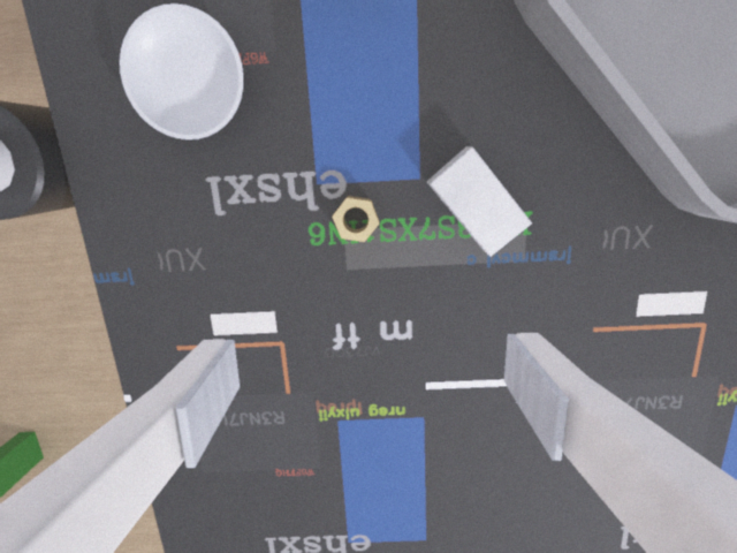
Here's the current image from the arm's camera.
### Where along the depth axis is the block near [479, 201], counting from the camera?
(A) 311 millimetres (B) 530 millimetres
A

### Where along the depth axis is the nut near [349, 230], counting from the camera?
(A) 327 millimetres (B) 653 millimetres
A

### Where along the depth axis is the bowl near [181, 72], counting from the camera?
(A) 501 millimetres (B) 305 millimetres
B

### Where along the depth axis is the spot at [71, 85], counting from the camera?
(A) 312 millimetres (B) 601 millimetres (C) 1159 millimetres
A

### Where along the depth axis is the spot at [21, 229], counting from the camera?
(A) 618 millimetres (B) 1124 millimetres
B

### Where along the depth axis is the spot at [73, 158], counting from the camera?
(A) 327 millimetres (B) 220 millimetres (C) 723 millimetres (D) 487 millimetres
A

